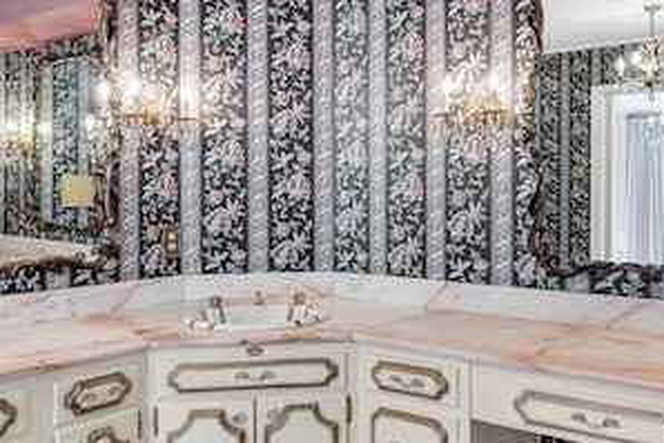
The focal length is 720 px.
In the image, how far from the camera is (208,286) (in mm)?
3131

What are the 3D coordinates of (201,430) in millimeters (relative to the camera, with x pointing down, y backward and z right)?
(672, -2360, -411)

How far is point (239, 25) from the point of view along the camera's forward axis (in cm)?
315

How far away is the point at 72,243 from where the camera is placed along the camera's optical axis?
2.80 m

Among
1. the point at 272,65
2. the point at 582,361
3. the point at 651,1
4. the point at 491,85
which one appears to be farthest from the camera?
the point at 272,65

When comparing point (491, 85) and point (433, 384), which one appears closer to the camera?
point (433, 384)

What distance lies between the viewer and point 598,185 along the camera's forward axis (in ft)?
7.94

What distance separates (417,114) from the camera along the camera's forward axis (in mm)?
2953

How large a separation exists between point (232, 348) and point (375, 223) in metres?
0.99

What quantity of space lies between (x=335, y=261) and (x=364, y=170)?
0.44 m

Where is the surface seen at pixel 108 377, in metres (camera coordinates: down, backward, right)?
(0.47, -2.24, -0.67)

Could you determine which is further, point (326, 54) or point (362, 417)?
point (326, 54)

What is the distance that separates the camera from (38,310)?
2.70 metres

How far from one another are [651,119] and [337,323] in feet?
4.20

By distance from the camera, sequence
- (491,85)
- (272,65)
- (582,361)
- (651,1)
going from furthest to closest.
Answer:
(272,65), (491,85), (651,1), (582,361)

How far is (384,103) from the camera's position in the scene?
3052 millimetres

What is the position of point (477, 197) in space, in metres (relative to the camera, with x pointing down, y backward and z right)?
(-0.10, -2.78, 0.58)

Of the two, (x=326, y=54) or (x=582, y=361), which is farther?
(x=326, y=54)

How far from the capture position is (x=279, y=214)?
3.21m

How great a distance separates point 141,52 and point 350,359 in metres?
1.53

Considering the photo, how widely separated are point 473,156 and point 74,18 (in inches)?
63.5

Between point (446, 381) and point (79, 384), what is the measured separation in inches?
42.7

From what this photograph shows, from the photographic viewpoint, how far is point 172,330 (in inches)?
96.4
